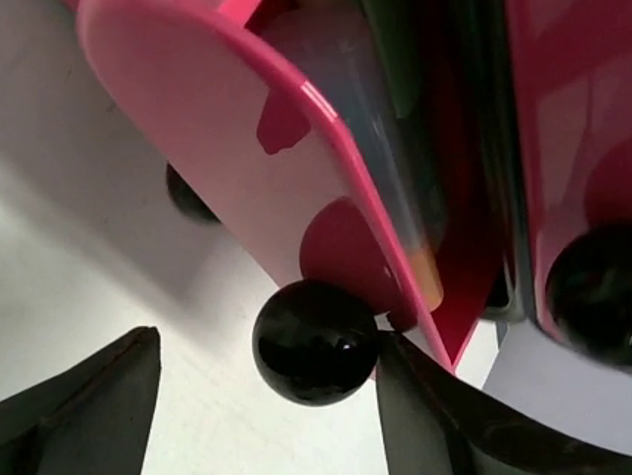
The photo places point column 560, row 56 at a depth of 0.092 m.
Relative to point column 25, row 393, point column 152, row 167 is further back by 0.111 m.
From the viewpoint of this photo, point column 374, row 291 is 0.130 m away.
The z-distance from the camera to point column 11, row 53 is 0.155 m.
